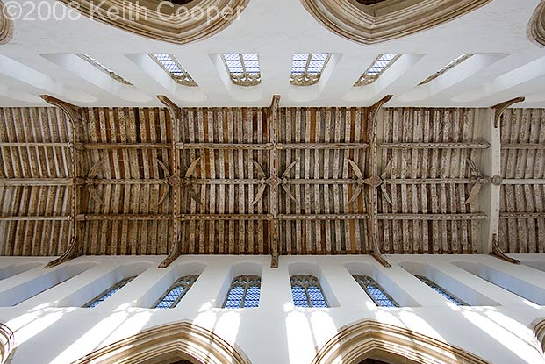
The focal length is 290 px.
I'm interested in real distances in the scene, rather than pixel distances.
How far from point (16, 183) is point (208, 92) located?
7231 millimetres

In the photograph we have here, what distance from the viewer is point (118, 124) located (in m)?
9.09

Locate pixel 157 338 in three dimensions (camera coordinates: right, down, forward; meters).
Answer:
(-2.00, 2.71, 4.97)

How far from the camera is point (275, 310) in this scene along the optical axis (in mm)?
5613

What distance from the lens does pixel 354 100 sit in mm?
7966

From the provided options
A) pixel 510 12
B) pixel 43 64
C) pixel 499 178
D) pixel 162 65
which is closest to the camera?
pixel 510 12

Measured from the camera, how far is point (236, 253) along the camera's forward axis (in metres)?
9.25

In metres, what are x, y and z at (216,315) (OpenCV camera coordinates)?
(-1.07, 2.54, 5.45)

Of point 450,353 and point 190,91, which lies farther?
point 190,91

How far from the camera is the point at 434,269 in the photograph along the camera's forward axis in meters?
8.09

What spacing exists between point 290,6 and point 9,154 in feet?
33.1

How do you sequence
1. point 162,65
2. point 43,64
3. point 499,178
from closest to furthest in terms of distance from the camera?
point 43,64 → point 162,65 → point 499,178

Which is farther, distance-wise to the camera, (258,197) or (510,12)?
(258,197)

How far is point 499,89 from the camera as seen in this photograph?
23.3ft

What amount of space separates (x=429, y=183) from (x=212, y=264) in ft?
24.0

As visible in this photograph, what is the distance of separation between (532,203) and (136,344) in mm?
11839

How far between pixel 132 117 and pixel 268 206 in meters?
5.16

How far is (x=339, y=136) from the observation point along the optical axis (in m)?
9.08

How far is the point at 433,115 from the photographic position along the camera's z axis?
897 centimetres

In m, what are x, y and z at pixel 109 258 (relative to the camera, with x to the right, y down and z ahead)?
(-5.13, 2.40, 9.01)

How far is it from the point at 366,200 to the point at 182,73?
674cm

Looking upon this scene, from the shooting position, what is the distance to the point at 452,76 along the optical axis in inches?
270
